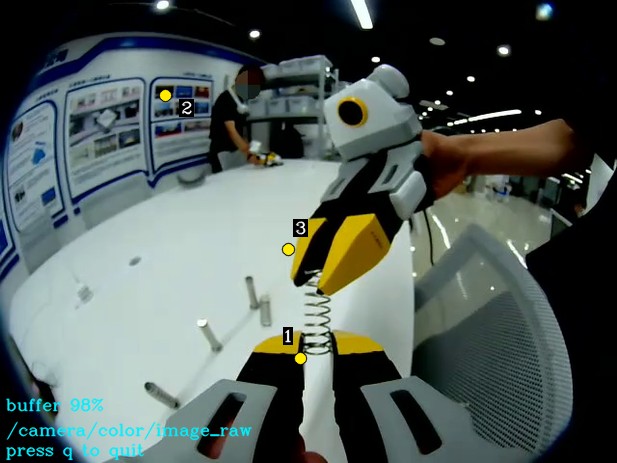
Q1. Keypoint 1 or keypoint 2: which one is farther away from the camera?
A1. Keypoint 2

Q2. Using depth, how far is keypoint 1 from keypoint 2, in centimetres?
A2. Approximately 257 cm

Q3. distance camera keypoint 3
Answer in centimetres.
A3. Approximately 44 cm

